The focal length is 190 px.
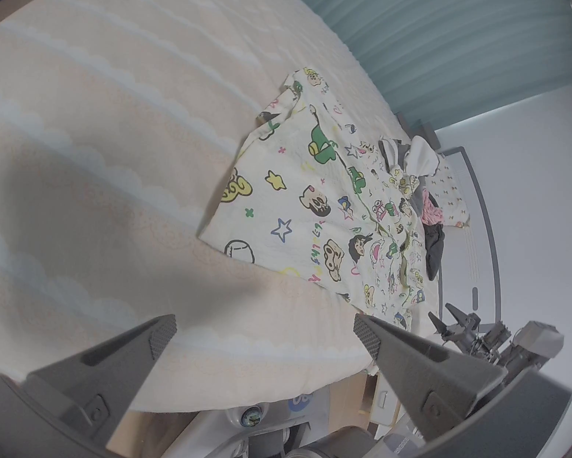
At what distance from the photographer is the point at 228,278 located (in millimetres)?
138

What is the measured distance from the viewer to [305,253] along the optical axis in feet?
0.616

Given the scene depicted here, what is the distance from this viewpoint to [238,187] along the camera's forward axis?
0.148m

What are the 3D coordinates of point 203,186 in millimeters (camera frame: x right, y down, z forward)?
(-65, -33, 139)

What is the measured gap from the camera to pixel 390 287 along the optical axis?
36.9 cm

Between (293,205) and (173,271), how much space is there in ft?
0.399

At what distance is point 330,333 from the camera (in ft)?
0.690

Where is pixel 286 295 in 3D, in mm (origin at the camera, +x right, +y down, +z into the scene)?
(1, 62, 174)

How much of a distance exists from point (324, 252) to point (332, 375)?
6.65 inches

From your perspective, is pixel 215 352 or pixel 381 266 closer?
pixel 215 352

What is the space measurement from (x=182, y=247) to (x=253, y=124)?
14.8 cm

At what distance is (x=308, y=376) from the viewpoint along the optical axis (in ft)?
0.605

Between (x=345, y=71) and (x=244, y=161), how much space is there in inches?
27.07

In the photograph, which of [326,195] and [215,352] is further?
[326,195]

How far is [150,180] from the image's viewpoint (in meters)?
0.111

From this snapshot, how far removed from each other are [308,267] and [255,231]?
0.068 metres

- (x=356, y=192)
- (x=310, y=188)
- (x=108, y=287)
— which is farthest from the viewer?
(x=356, y=192)

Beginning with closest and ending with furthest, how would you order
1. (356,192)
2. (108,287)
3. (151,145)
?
(108,287) → (151,145) → (356,192)

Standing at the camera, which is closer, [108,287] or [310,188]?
[108,287]

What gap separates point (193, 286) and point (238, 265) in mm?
39

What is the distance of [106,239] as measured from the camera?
8.6cm

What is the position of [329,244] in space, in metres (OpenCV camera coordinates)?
(0.051, 0.018, 0.222)

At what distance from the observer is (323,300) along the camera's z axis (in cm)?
21.2
